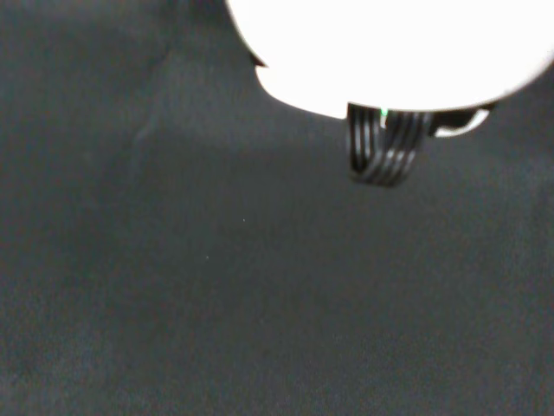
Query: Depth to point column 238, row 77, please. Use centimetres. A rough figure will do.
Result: ~31 centimetres
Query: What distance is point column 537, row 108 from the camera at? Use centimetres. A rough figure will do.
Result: ~30 centimetres
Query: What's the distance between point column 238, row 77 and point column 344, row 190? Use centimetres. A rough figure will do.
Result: ~9 centimetres
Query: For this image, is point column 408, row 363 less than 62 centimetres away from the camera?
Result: yes
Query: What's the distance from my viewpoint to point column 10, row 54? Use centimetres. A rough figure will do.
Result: ~32 centimetres
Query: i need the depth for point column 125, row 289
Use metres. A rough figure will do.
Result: ~0.28 metres
